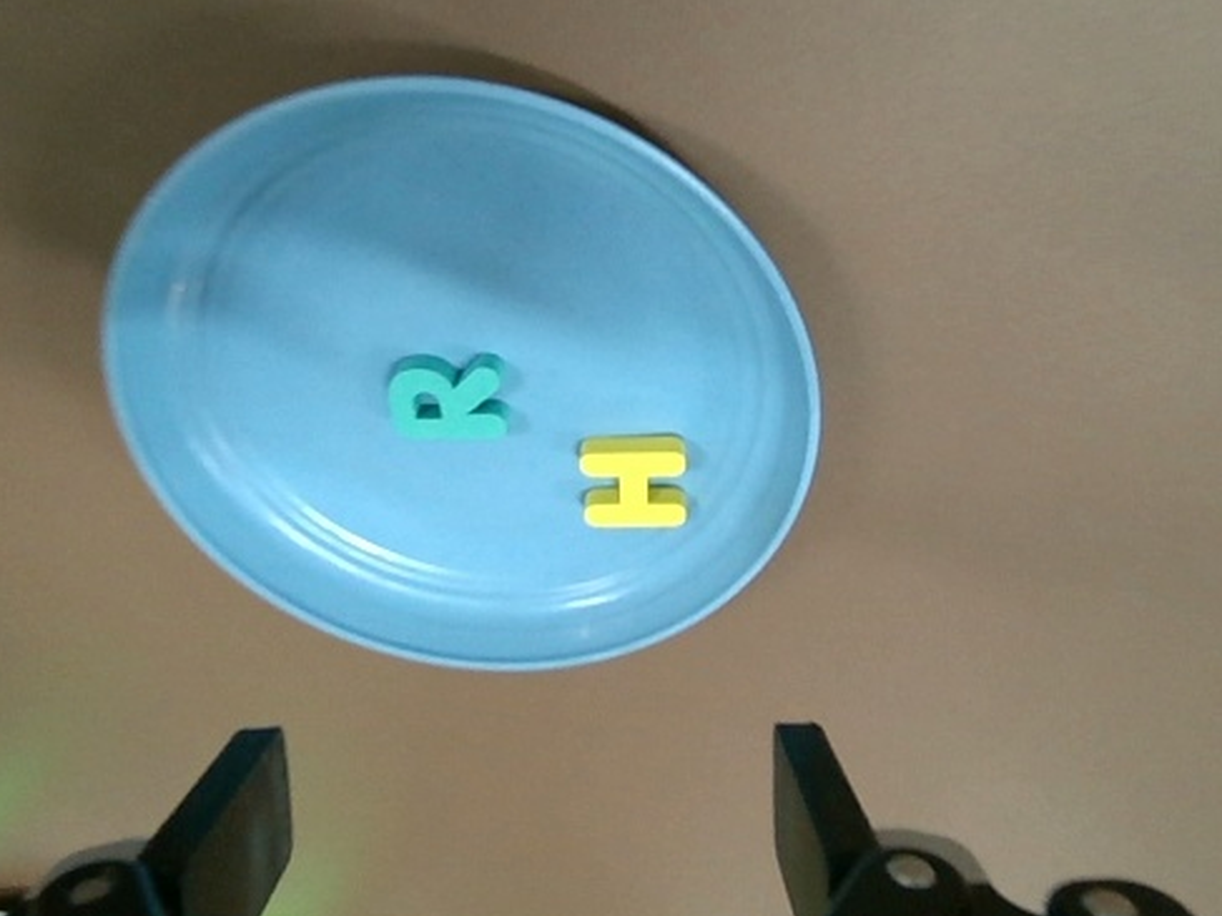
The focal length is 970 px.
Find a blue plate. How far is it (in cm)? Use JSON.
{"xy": [375, 234], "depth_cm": 25.7}
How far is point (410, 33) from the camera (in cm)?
23.2
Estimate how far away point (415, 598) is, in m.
0.326
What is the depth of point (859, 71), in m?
0.229
